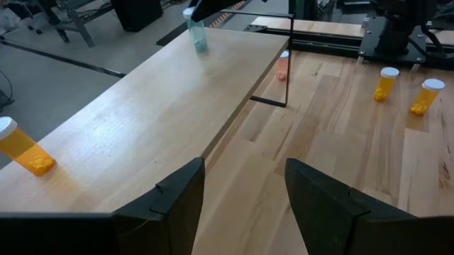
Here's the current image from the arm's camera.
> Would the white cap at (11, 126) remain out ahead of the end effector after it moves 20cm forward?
No
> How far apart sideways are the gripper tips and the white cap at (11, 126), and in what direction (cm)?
left by 22.0
